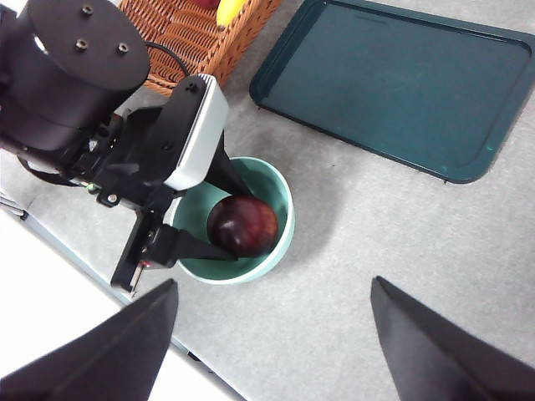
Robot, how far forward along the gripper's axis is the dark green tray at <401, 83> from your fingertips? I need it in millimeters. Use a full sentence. Counting only the direction the gripper points, the dark green tray at <401, 83> is ahead of the jaw tips by 296 millimeters.
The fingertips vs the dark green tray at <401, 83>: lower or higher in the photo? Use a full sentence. The fingertips are lower in the photo.
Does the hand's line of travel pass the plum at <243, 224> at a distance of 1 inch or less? no
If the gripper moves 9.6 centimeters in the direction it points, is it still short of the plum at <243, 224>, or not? yes
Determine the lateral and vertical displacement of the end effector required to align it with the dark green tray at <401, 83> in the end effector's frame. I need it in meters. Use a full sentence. The in-plane displacement from the gripper axis to the dark green tray at <401, 83> amounts to 0.129 meters to the right and 0.043 meters up.
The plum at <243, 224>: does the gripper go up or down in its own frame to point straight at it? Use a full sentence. In the gripper's own frame, the vertical direction toward the plum at <243, 224> is down.
